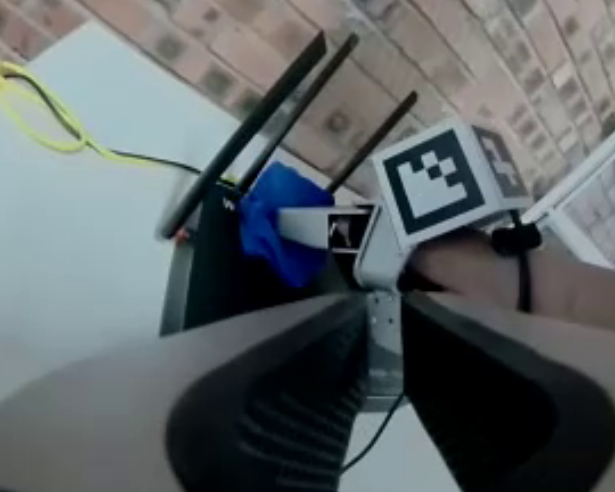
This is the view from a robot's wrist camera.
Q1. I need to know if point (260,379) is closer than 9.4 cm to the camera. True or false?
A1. True

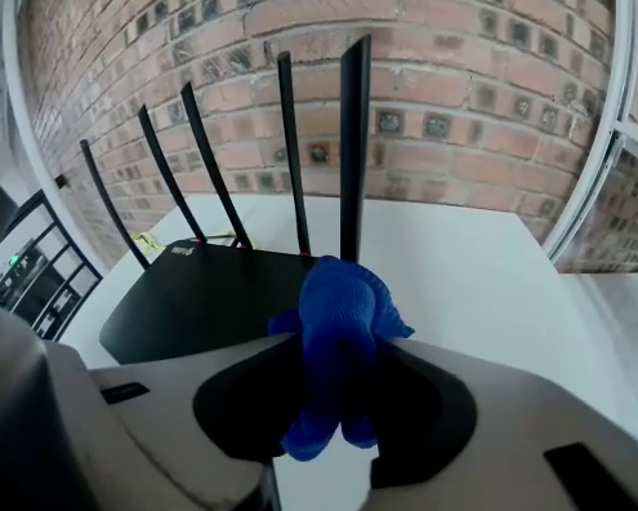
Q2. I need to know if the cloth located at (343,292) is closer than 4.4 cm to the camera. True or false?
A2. False

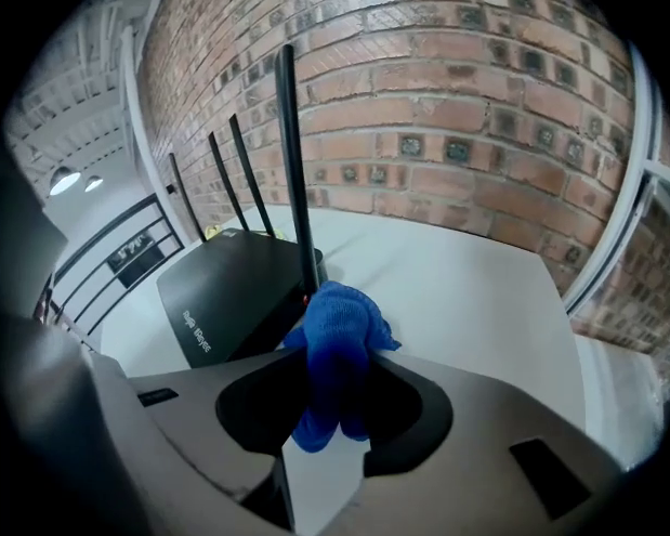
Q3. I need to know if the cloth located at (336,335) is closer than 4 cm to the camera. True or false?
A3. False

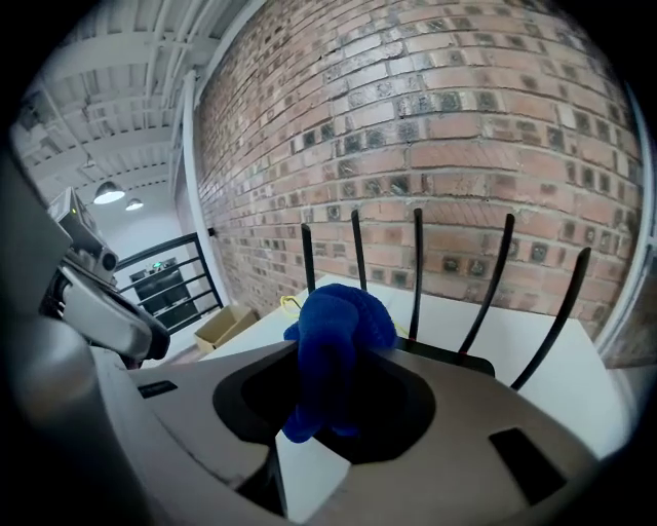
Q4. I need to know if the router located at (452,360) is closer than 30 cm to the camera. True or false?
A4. True

